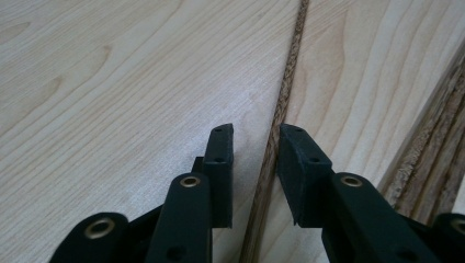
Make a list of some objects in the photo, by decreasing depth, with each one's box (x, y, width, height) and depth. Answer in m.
1. thin brown wooden strip: [381, 42, 84, 182], 0.103 m
2. thin brown wooden strip: [240, 0, 69, 262], 0.095 m

